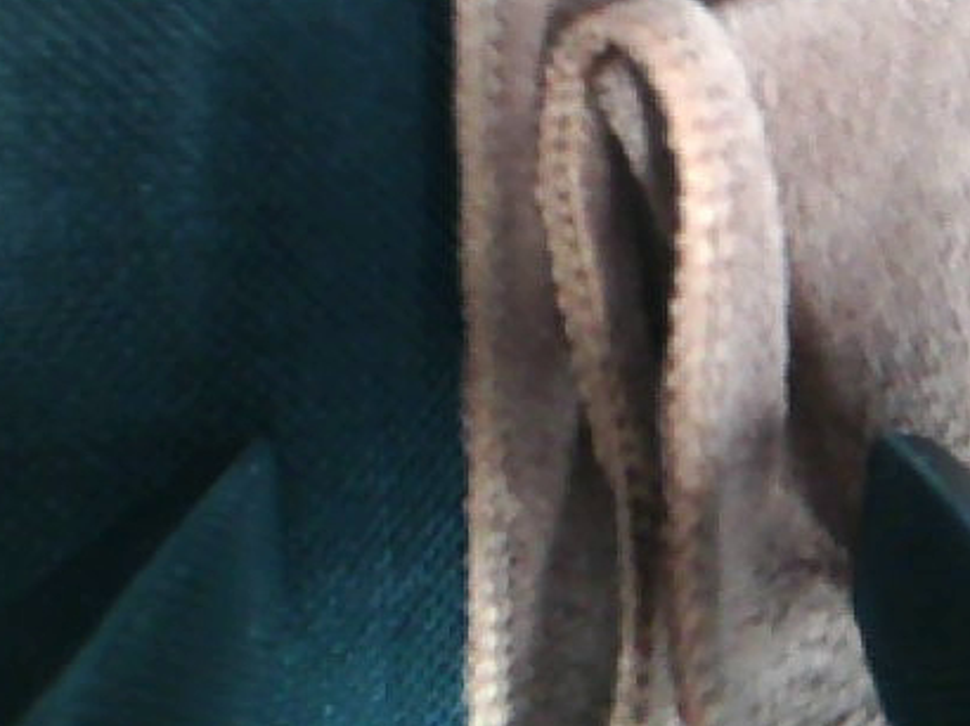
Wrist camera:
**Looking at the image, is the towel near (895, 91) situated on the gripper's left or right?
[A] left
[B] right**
B

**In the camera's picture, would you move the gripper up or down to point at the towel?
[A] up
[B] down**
A

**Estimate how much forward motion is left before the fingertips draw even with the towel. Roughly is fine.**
1 inch.

